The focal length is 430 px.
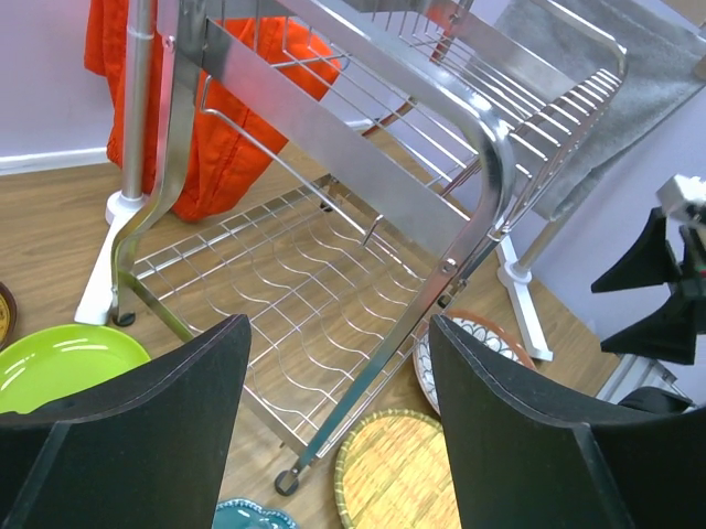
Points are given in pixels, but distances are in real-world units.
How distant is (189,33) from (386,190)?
14.5 centimetres

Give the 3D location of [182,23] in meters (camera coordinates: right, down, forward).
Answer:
(-0.096, -0.136, 0.236)

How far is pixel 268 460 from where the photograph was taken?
453mm

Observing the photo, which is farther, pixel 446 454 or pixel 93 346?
pixel 446 454

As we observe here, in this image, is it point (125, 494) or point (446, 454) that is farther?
point (446, 454)

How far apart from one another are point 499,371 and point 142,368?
78mm

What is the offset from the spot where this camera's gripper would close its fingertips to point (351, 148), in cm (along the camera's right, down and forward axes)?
(0.4, -8.1, 7.0)

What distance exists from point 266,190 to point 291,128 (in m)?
0.514

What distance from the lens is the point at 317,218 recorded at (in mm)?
724

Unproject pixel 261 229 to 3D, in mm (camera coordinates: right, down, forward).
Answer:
(-144, -61, 662)

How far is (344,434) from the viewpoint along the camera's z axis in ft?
1.624

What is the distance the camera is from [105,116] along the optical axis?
62.8 cm

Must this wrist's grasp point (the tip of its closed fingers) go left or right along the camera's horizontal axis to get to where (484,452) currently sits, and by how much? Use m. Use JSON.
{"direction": "right", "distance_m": 0.032}

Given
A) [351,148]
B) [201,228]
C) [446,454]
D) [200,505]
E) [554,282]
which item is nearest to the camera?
[200,505]

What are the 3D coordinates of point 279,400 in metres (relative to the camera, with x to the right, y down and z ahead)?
(-0.088, 0.152, 0.499)

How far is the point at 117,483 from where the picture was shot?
0.068m

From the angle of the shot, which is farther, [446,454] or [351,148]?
[446,454]

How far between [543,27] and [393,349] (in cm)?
51.6

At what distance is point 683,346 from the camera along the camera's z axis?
41.4 centimetres

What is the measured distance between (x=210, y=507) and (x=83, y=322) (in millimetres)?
424

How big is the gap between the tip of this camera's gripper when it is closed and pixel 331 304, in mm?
469

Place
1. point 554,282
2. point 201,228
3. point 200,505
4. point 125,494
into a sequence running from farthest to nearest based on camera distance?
point 554,282 > point 201,228 > point 200,505 > point 125,494

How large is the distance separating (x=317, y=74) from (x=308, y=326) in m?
0.311

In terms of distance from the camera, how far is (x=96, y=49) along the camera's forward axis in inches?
19.77

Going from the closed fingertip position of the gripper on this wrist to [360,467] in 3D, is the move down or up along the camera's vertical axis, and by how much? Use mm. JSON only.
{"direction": "down", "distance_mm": 198}

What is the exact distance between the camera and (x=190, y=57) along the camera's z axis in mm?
249

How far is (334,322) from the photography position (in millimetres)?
600
